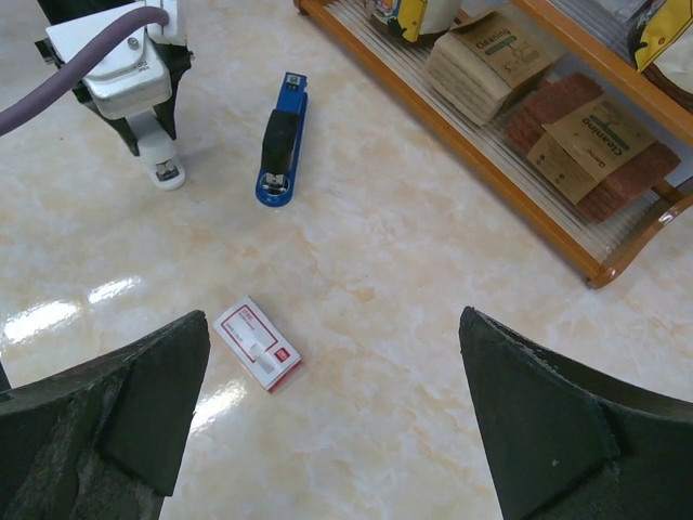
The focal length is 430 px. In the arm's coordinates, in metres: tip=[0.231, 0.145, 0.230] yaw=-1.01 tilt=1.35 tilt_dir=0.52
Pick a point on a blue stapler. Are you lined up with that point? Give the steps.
Blue stapler: pixel (279, 140)
Where the gripper would land if lowered vertically: (287, 410)
Error right in the image ≈ -0.025 m
Error up in the image ≈ 0.214 m
Image right, in the arm's axes = (cos(yaw), sin(yaw)) = (cos(-1.01), sin(-1.01)) = (0.532, -0.847)
Image up, in the arm's axes = (-sin(yaw), cos(yaw)) = (0.847, 0.532)
Move = error right × image right + error up × image up = -0.025 × (0.532, -0.847) + 0.214 × (0.847, 0.532) = (0.168, 0.135) m
Target = tip + move = (0.231, 0.145) + (0.168, 0.135) = (0.399, 0.280) m
Length of the move = √(0.168² + 0.135²) = 0.216 m
Lined up (within 0.02 m)? 0.216 ≥ 0.02, so no
